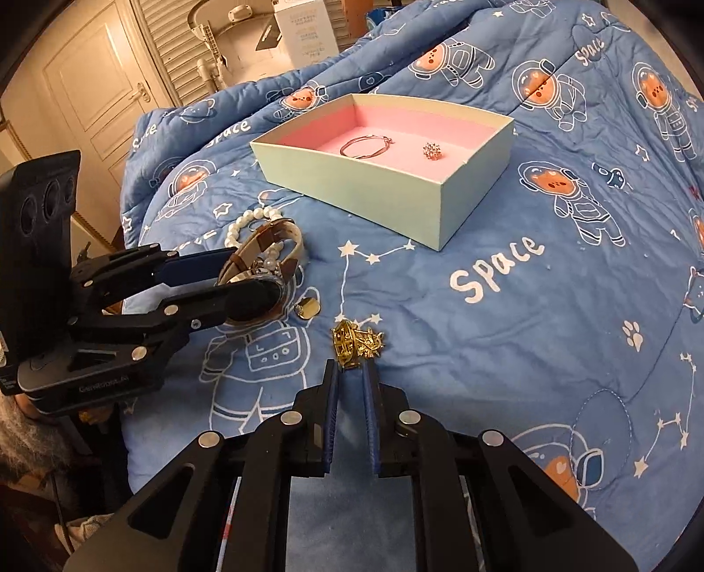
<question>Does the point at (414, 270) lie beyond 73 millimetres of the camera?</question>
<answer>yes</answer>
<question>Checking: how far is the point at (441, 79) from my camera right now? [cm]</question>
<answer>I'd estimate 24.9 centimetres.</answer>
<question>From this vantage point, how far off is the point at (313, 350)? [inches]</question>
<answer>Around 5.3 inches.</answer>
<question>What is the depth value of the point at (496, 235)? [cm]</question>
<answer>About 15.6 centimetres.</answer>
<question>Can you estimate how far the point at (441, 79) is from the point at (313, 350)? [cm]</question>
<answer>Straight line: 35.4 centimetres.</answer>
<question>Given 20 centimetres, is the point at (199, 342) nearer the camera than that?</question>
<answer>yes</answer>
